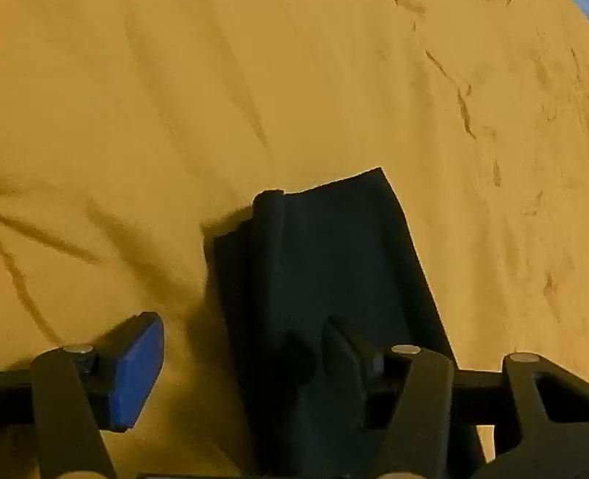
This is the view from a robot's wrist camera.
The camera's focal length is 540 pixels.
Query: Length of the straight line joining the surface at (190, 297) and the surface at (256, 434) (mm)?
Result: 43
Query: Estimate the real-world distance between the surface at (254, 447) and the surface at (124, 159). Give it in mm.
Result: 88
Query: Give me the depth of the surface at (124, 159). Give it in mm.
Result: 141
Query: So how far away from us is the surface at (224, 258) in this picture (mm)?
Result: 158
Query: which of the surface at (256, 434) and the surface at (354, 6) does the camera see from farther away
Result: surface at (354, 6)
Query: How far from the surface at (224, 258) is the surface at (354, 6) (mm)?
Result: 183
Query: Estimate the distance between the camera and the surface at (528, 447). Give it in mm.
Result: 68
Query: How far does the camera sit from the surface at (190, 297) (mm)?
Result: 147
